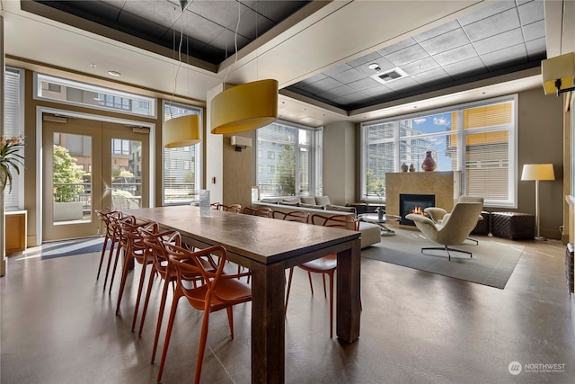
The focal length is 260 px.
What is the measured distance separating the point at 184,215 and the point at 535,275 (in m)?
4.47

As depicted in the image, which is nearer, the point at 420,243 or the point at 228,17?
the point at 228,17

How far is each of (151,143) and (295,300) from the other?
531 centimetres

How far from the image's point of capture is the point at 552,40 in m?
3.64

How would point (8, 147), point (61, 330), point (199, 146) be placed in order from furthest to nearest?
point (199, 146), point (8, 147), point (61, 330)

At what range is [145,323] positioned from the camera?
7.49 feet

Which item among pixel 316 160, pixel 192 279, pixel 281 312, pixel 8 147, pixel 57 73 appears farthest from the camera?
pixel 316 160

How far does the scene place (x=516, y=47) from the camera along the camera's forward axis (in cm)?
459

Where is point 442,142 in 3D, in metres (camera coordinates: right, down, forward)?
(4.18, -1.33, 7.10)

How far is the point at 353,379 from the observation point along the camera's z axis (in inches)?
63.8

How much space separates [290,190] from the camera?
888cm

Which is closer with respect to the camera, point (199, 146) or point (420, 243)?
point (420, 243)

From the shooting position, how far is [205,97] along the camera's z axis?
641cm

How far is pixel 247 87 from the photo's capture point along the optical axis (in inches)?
89.2

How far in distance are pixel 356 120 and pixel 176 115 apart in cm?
534

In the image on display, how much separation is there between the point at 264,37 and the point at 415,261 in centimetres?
404

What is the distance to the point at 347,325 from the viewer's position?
199cm

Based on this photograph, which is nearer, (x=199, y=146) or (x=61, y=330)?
(x=61, y=330)

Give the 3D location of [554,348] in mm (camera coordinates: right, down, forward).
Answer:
(1944, 1137, 1914)

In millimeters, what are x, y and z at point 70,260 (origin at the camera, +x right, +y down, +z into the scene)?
(-3304, 1040, 4008)

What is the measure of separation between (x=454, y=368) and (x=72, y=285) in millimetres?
3819

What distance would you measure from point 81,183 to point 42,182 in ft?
1.90

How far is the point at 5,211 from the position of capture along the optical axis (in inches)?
178
